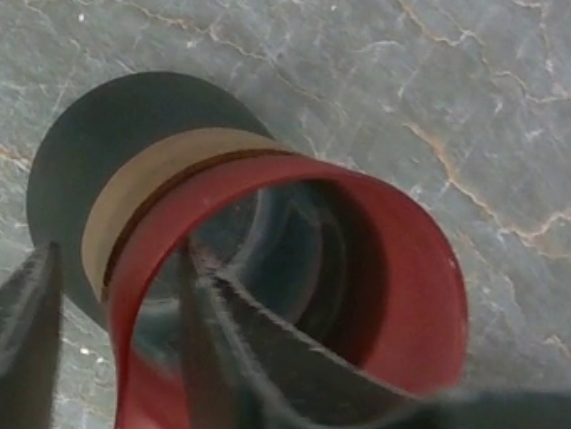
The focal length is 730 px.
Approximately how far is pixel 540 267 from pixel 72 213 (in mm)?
207

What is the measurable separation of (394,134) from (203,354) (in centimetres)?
21.2

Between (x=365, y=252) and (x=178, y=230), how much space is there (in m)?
0.061

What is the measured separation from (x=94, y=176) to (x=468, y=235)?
0.163 meters

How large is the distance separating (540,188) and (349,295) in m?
0.168

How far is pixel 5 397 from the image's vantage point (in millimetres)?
75

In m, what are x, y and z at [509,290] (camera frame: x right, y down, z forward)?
(0.091, 0.032, 0.335)

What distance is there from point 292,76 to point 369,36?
0.109ft

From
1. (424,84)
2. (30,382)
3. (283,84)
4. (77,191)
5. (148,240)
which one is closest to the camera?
(30,382)

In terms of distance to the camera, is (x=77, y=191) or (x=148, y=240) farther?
(x=77, y=191)

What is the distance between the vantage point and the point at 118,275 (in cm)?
13.8

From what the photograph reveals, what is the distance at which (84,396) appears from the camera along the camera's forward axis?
270mm

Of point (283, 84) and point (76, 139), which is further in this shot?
point (283, 84)

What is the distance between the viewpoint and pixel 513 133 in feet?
1.032

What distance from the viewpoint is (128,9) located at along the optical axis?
0.241m

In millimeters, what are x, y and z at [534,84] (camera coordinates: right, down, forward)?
(96, -52, 313)

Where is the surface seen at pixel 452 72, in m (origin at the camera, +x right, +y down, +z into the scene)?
(0.062, -0.055, 0.297)

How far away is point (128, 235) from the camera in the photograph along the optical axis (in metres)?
0.145

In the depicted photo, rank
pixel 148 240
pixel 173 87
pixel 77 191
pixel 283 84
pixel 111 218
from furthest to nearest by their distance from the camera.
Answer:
1. pixel 283 84
2. pixel 173 87
3. pixel 77 191
4. pixel 111 218
5. pixel 148 240

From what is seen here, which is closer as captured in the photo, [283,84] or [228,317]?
[228,317]

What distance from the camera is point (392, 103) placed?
29.0cm

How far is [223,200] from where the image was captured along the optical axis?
129mm

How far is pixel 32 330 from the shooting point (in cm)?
9.6
